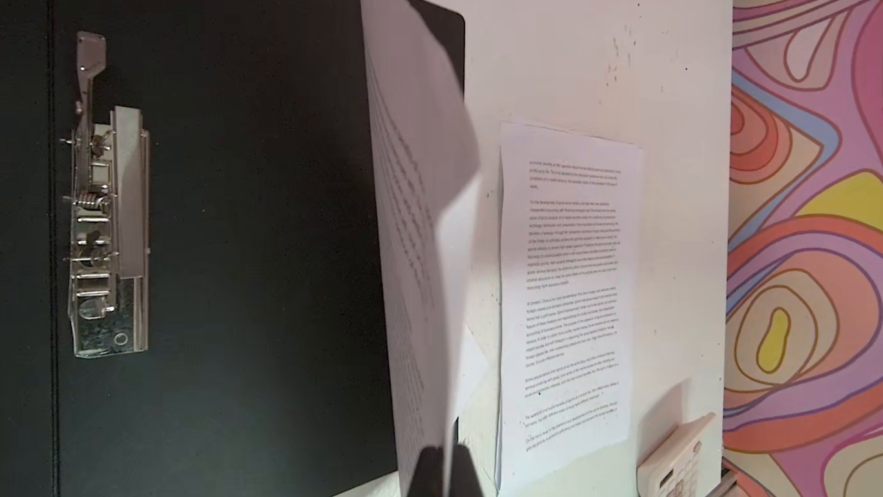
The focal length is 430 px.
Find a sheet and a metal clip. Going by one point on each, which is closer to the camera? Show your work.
Sheet: pixel (571, 180), depth ≈ 41.2 cm
Metal clip: pixel (106, 307), depth ≈ 20.2 cm
Comparison: 20.2 < 41.2
Closer: metal clip
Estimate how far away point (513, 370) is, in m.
0.37
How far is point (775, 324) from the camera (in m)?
0.65
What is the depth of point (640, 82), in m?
0.48
